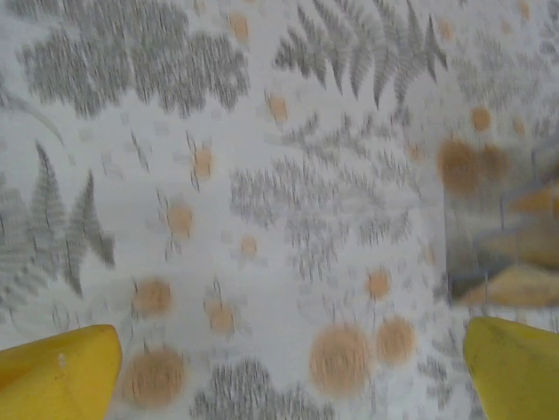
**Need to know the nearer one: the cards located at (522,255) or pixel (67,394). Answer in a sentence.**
Of the cards located at (522,255) and pixel (67,394), the one in front from the camera's view is pixel (67,394).

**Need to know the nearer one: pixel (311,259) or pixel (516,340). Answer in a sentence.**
Of pixel (311,259) and pixel (516,340), the one in front from the camera's view is pixel (516,340).

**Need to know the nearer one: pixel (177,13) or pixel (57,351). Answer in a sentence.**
Of pixel (177,13) and pixel (57,351), the one in front from the camera's view is pixel (57,351).

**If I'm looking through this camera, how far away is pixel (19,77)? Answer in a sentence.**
Pixel (19,77) is at a depth of 0.177 metres.

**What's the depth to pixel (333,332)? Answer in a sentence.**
The camera is separated from pixel (333,332) by 0.211 metres.

